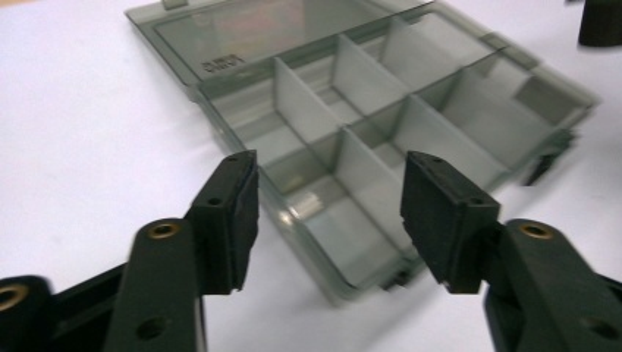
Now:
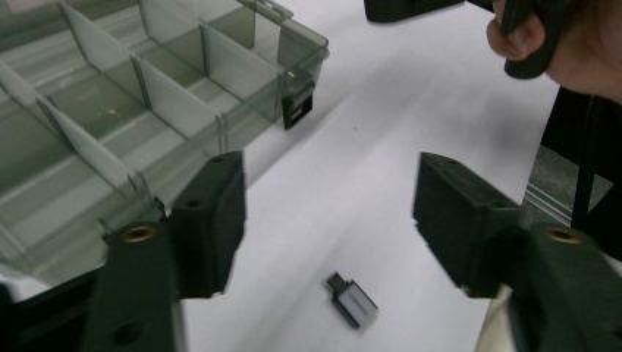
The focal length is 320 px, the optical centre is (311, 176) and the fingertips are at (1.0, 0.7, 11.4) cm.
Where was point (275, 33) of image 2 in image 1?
[518, 79]
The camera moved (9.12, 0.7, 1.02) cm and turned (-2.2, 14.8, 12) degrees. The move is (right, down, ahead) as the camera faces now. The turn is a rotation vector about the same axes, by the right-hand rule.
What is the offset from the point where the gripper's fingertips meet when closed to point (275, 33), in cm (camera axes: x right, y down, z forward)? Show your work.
In image 1: (518, 79)
Lens distortion: small
Without the rotation = (518, 79) rotated by (2.2, -14.8, -12) degrees = (396, 48)
Disparity in x = 396 - 275 = 121 px
Pixels from centre = 396 - 311 = 85 px
Depth = (focal length * move right - pixels from centre * move ahead) / disparity = (320 * 9.12 - 85 * 1.02) / 121 = (2918.4 - 86.7) / 121 = 2831.7 / 121 = 23.4 cm
Right of the camera ~ -2.7 cm
Down from the camera ~ -10.6 cm
From the fingertips = (right, down, depth) - fingertips = (-2.7, -10.6, 23.4) - (1.0, 0.7, 11.4) = (-3.7, -11.3, 12.0) cm
Would the fingertips close on that exact spot? no
